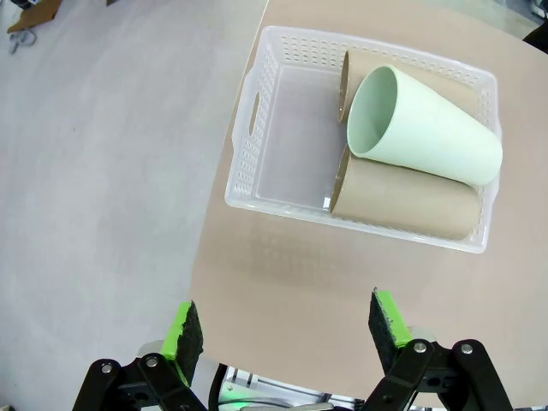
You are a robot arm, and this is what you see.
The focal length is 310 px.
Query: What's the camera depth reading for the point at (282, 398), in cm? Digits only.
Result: 50.3
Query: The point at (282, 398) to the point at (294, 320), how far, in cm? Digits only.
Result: 24.4
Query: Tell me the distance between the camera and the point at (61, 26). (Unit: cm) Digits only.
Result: 147.8
